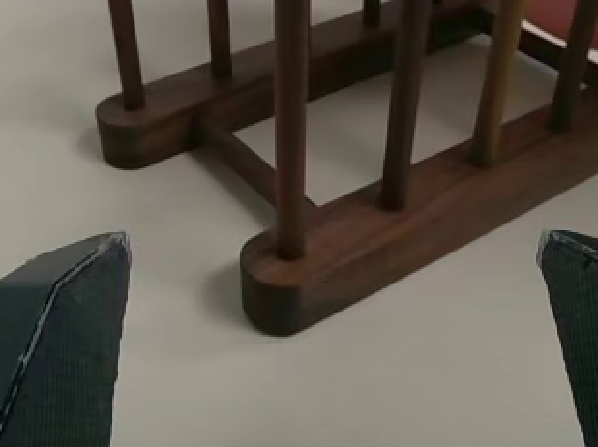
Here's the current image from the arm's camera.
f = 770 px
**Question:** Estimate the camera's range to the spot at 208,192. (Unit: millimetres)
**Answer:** 253 mm

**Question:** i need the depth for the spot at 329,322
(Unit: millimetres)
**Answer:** 211 mm

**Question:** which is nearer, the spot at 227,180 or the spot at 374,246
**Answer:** the spot at 374,246

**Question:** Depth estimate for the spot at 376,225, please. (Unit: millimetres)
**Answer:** 217 mm

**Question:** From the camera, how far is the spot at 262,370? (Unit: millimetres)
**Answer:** 196 mm

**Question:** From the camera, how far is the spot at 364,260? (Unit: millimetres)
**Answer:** 211 mm

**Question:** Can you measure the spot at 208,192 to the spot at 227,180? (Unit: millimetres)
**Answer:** 9 mm

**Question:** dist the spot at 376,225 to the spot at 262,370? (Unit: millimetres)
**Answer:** 53 mm

